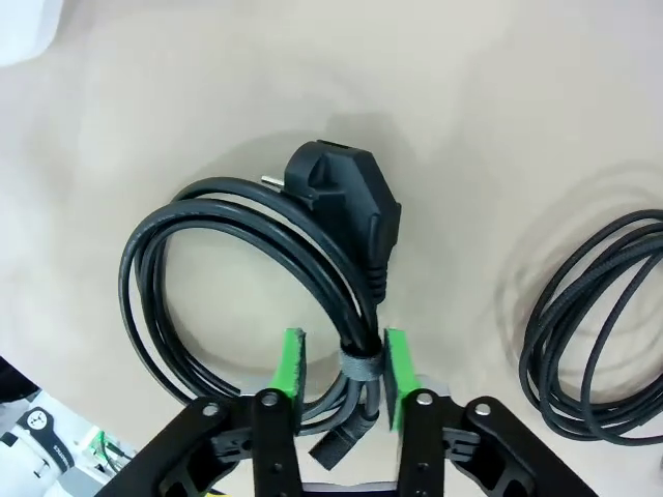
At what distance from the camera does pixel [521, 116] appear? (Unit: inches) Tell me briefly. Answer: The camera sees pixel [521, 116] at a depth of 5.3 inches.
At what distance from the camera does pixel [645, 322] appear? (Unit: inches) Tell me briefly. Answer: The camera sees pixel [645, 322] at a depth of 6.1 inches.
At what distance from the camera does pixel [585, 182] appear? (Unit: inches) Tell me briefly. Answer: The camera sees pixel [585, 182] at a depth of 5.4 inches.
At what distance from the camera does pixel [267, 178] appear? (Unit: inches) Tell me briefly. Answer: The camera sees pixel [267, 178] at a depth of 6.6 inches.
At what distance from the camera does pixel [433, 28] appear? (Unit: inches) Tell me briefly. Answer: The camera sees pixel [433, 28] at a depth of 5.0 inches.
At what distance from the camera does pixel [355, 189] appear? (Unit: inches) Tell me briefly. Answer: The camera sees pixel [355, 189] at a depth of 5.1 inches.
